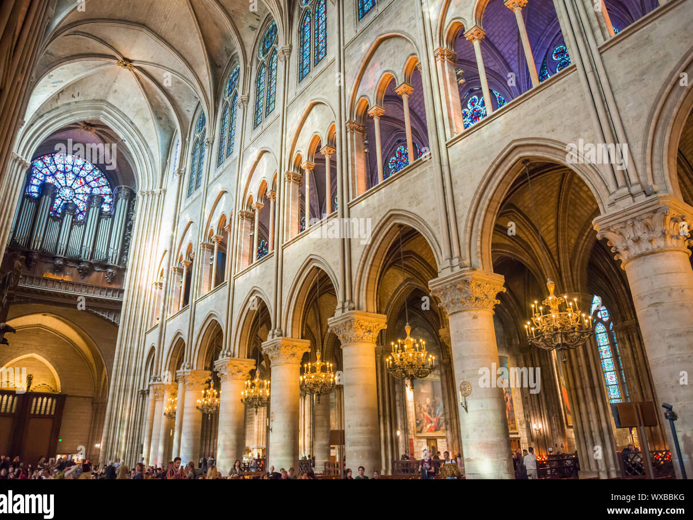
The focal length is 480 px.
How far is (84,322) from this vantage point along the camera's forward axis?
30.4 meters

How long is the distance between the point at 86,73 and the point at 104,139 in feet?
28.2

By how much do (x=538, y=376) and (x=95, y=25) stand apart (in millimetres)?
24315

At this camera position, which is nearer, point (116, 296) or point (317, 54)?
point (317, 54)

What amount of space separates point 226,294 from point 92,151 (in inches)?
888

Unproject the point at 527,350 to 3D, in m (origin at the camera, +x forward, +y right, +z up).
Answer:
(19.08, 7.19, -3.61)

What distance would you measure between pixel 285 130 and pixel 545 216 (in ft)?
28.9

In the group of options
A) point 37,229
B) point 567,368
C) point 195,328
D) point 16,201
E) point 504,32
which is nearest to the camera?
point 567,368

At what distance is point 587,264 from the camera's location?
13.6m

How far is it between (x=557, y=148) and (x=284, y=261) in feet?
28.6

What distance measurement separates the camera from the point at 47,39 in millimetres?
18238

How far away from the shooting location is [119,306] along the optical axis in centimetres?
3007

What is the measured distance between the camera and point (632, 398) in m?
15.4

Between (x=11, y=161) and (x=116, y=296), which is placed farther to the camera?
(x=116, y=296)

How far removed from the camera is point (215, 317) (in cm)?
1805

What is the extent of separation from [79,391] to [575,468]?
30893 millimetres

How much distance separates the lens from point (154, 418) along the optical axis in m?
21.5

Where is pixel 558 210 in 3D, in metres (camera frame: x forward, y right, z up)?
(13.38, 5.92, 1.39)

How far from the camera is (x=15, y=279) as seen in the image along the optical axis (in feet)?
55.9

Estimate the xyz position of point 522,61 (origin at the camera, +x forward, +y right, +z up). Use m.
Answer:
(15.77, 5.81, 6.57)

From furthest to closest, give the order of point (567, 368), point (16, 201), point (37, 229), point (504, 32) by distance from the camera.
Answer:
1. point (37, 229)
2. point (16, 201)
3. point (504, 32)
4. point (567, 368)

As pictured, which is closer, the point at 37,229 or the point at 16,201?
the point at 16,201

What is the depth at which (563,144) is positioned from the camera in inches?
313
